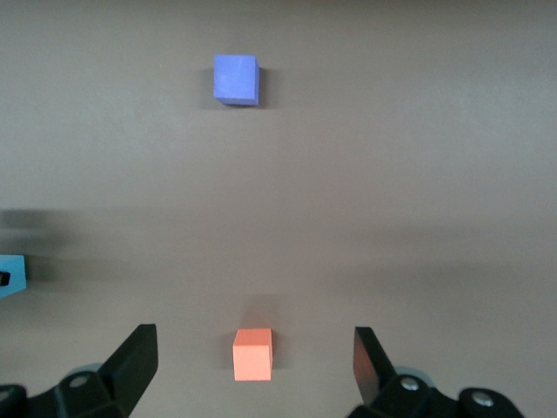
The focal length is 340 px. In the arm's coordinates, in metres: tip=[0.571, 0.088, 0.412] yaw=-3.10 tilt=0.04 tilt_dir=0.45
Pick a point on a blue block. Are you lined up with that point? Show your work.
Blue block: at (237, 71)
Going straight down, the gripper lands at: (280, 213)
Gap right in the image: about -0.059 m
Gap up in the image: about 0.217 m
Image right, in the arm's axes = (cos(yaw), sin(yaw)) = (cos(-3.10), sin(-3.10)) = (-0.999, -0.042)
Image up, in the arm's axes = (-sin(yaw), cos(yaw)) = (0.042, -0.999)
Move = gap right * image right + gap up * image up = -0.059 * (-0.999, -0.042) + 0.217 * (0.042, -0.999) = (0.068, -0.214) m
Goal = tip + move = (0.571, 0.088) + (0.068, -0.214) = (0.639, -0.126) m
Length of the move = sqrt(0.068^2 + (-0.214)^2) = 0.225 m
Lined up (within 0.02 m)? 0.225 >= 0.02, so no
